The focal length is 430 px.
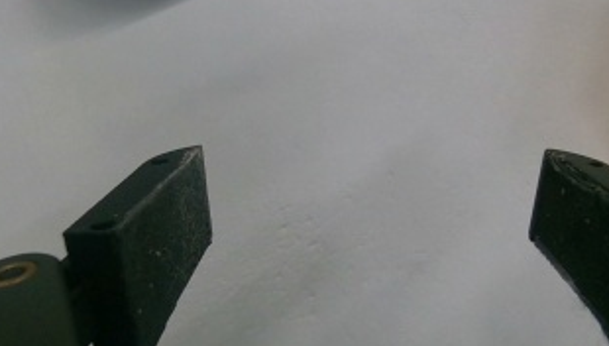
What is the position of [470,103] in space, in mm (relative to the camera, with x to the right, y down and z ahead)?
(73, -31, 182)

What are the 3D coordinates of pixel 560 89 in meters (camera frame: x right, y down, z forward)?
(0.118, -0.039, 0.186)

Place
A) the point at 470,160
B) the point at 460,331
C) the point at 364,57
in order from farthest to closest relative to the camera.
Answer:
the point at 364,57 > the point at 470,160 > the point at 460,331

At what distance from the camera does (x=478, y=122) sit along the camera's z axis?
6.99 inches

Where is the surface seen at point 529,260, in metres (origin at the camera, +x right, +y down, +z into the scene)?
(0.084, 0.033, 0.151)

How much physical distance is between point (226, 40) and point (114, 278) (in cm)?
14.3

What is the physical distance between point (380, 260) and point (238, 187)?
0.059 meters

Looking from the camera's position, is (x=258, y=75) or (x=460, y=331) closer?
(x=460, y=331)

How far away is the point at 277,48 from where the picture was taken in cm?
19.3

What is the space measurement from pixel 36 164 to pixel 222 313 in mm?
91

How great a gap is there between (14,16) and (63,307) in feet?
0.603

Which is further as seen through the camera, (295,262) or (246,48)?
(246,48)

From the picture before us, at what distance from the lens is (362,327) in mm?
141

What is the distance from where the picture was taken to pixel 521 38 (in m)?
0.199

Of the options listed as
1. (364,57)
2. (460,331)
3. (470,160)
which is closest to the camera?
(460,331)

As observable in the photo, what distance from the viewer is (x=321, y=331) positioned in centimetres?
14.0

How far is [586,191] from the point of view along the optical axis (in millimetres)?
79

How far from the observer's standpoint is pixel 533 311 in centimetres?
14.3

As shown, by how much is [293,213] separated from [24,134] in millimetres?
107

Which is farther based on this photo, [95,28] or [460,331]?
[95,28]

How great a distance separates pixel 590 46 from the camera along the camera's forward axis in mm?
198

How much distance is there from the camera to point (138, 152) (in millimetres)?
169

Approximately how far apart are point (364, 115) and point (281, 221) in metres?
0.057
